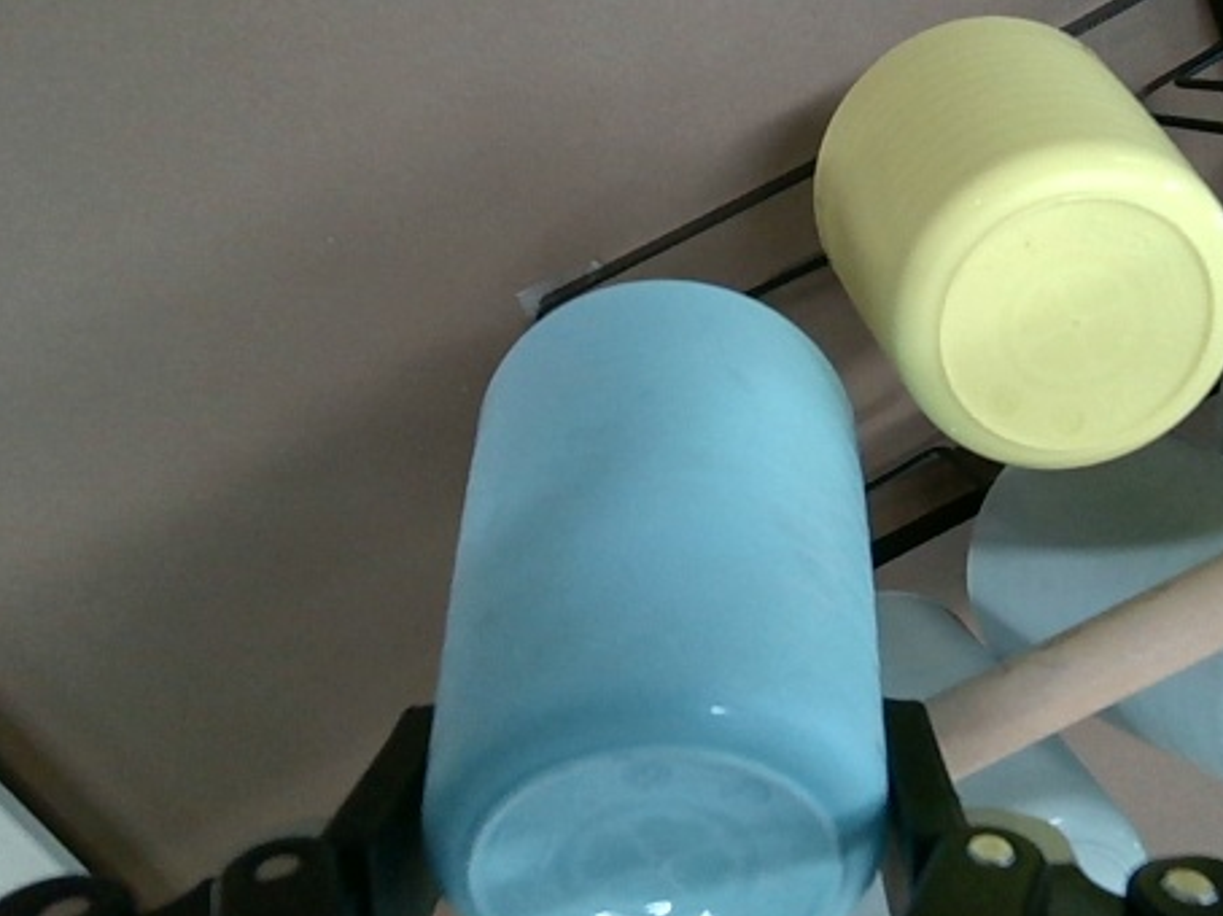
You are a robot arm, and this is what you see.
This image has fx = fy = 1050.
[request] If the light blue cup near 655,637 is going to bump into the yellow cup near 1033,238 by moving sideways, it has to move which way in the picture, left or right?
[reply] Right
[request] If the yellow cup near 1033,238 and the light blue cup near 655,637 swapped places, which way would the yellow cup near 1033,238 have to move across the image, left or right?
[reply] Left
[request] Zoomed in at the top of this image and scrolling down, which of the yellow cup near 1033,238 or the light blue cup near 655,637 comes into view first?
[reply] The yellow cup
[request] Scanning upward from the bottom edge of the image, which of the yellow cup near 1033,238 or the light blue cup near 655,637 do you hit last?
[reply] The yellow cup
